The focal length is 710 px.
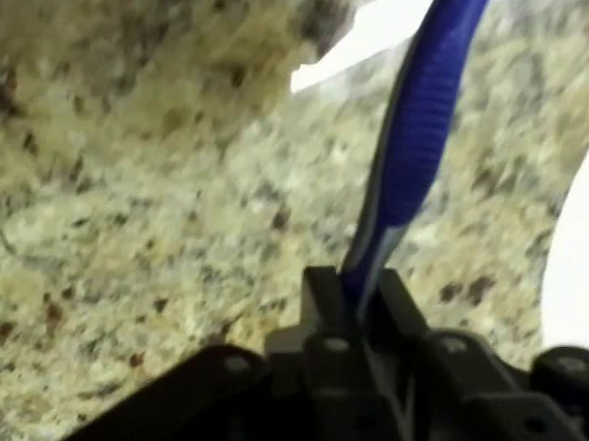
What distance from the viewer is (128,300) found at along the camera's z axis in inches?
10.34

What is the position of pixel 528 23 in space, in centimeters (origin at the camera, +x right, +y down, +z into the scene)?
(7.3, -6.2, 23.3)

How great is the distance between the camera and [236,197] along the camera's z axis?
0.25 metres

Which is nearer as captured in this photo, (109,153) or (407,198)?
(407,198)

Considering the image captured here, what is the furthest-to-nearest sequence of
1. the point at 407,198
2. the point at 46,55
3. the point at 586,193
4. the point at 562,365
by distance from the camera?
1. the point at 586,193
2. the point at 46,55
3. the point at 407,198
4. the point at 562,365

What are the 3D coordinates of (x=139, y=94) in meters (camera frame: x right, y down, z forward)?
(-0.050, -0.040, 0.225)

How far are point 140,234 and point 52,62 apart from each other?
0.07m

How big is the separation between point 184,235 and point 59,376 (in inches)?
3.23

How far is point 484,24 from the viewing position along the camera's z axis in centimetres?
23.1

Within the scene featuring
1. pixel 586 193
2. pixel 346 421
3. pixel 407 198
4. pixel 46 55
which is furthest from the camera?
pixel 586 193

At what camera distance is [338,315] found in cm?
14.3

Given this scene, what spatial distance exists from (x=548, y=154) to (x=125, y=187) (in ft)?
0.48

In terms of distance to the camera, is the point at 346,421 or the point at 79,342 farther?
the point at 79,342

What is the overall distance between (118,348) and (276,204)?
86 millimetres

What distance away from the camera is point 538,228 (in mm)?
271

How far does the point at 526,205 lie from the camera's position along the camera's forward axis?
26.6cm

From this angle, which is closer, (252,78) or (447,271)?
(252,78)

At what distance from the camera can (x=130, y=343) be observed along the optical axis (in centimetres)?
27.2

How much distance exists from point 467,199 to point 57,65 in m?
0.15

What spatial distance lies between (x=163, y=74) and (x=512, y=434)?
6.40 inches

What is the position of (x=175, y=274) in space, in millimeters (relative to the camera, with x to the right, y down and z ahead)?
(-44, 20, 260)

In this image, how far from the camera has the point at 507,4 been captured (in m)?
0.23

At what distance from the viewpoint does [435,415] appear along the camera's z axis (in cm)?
12.6
